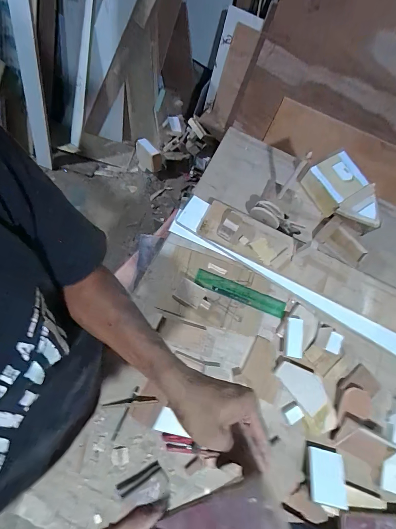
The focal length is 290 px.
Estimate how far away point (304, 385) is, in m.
0.702
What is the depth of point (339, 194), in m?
0.805
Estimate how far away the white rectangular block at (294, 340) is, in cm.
72.7
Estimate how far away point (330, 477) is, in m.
0.644
